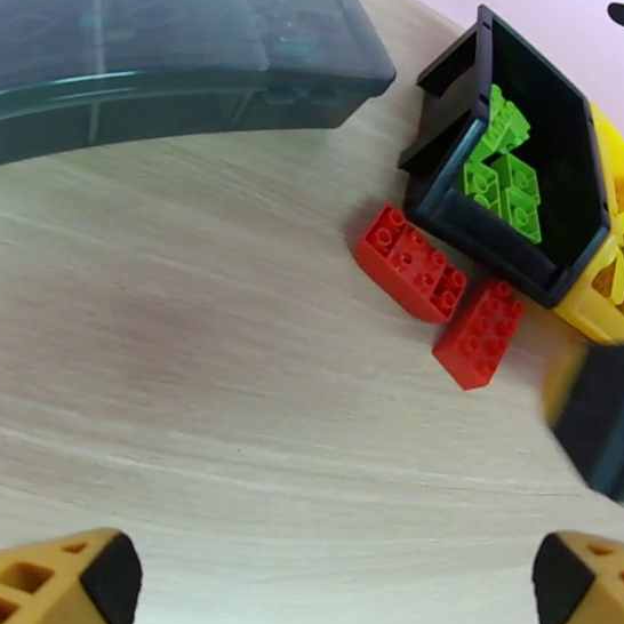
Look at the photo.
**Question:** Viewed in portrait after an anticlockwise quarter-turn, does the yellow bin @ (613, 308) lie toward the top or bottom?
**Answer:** top

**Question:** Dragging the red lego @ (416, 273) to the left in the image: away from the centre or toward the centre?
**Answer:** toward the centre

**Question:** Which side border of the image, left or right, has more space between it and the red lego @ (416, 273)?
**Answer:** left

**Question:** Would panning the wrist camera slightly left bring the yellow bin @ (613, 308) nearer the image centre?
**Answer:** no

